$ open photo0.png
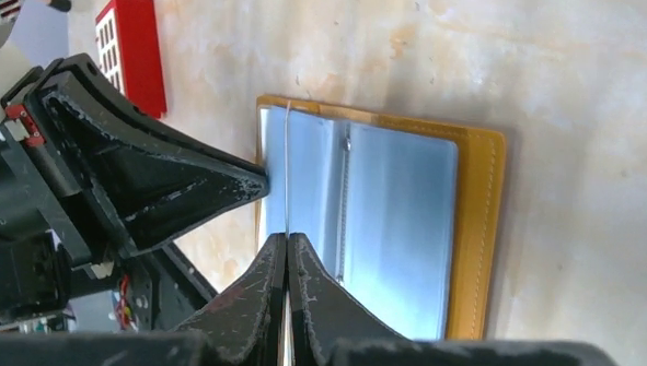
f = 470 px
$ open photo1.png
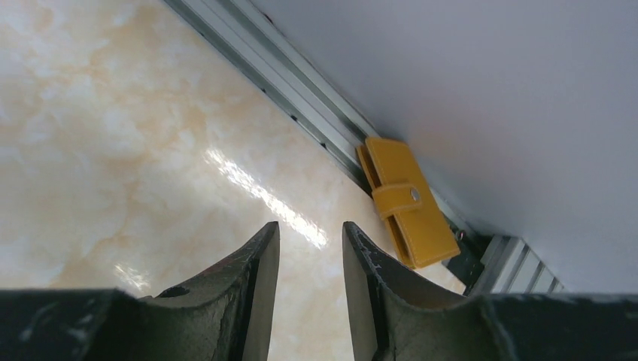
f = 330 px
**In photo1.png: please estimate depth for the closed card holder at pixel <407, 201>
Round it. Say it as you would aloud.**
twenty-four centimetres

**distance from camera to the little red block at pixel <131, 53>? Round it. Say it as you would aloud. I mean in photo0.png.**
thirty-seven centimetres

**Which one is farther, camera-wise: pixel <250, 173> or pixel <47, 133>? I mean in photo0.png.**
pixel <250, 173>

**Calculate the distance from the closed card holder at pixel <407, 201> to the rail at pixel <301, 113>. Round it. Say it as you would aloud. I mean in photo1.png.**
ten centimetres

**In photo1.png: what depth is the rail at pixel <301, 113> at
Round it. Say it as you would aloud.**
twenty-five centimetres

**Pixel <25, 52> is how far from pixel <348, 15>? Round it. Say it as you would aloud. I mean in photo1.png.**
seventeen centimetres

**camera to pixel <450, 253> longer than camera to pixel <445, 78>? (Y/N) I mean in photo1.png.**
Y

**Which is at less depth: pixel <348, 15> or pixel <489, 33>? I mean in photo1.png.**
pixel <489, 33>

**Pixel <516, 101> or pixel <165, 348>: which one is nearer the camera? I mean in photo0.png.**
pixel <165, 348>

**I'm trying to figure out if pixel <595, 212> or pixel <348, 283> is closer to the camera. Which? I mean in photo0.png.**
pixel <595, 212>

